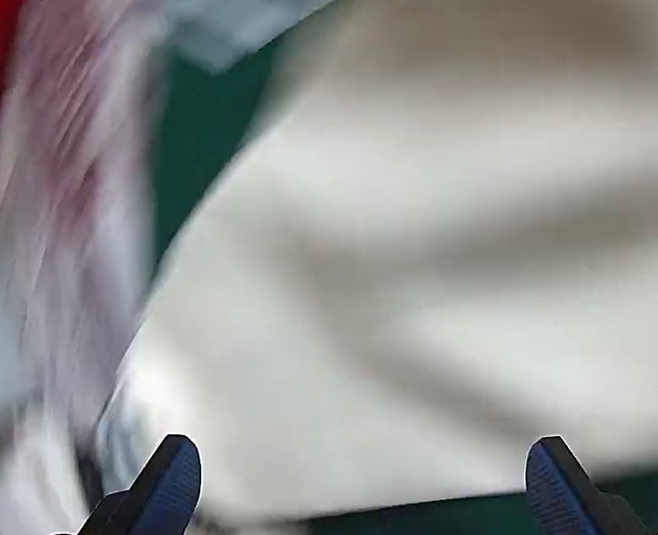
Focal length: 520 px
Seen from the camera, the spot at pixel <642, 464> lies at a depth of 0.118 meters.
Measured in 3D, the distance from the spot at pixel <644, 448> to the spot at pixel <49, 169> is 0.508 meters.
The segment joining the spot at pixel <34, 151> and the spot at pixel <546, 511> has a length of 0.568 meters.
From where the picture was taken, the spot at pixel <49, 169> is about 0.444 meters away.
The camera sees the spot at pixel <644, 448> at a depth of 0.118 meters.
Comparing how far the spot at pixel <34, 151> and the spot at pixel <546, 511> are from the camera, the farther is the spot at pixel <34, 151>.
